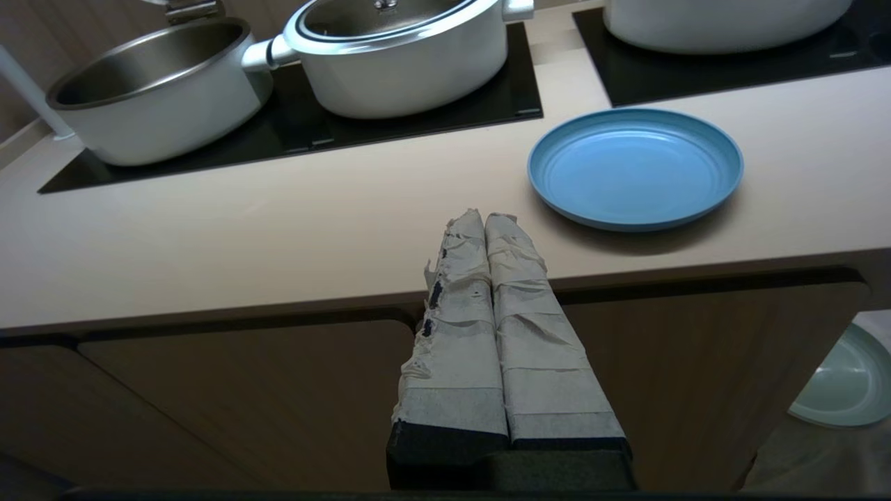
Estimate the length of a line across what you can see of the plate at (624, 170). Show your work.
Physical size ≈ 19.6 cm
Opposite edges: (527, 170), (743, 170)
Size in the image = 743 - 527 = 216 px
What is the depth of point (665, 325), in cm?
42.5
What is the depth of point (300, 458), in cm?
69.2
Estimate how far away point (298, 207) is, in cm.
54.9
